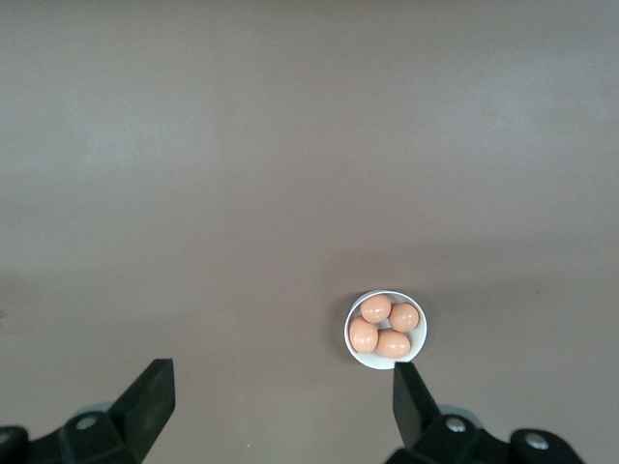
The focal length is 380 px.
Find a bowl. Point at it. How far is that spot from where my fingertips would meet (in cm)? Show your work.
Where the fingertips would meet: pixel (287, 369), depth ≈ 16.4 cm
Bowl: pixel (370, 360), depth ≈ 54.2 cm
Forward = object depth − fingertip depth = 54.2 − 16.4 = 37.8 cm
Right of the fingertips ≈ 9.7 cm
Down from the fingertips ≈ 12.4 cm
Distance = √(forward² + right² + down²) = √(37.8² + 9.7² + 12.4²) = 40.9 cm
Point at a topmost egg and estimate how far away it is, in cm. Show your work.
Position in the image: (377, 306)
Opposite edges: (363, 315), (390, 302)
Size in pixels = √((390 − 363)² + (315 − 302)²) = 30 px
True size ≈ 4.3 cm
Depth = focal length × true size ÷ size in pixels = 380 × 4.3 ÷ 30 = 54.5 cm
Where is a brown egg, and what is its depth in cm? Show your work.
Position in the image: (362, 333)
Opposite edges: (363, 320), (363, 353)
Size in pixels = 353 − 320 = 33 px
True size ≈ 4.6 cm
Depth = focal length × true size ÷ size in pixels = 380 × 4.6 ÷ 33 = 53.0 cm
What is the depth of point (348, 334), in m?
0.545
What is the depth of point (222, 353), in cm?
58.2
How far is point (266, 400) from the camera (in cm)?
59.6
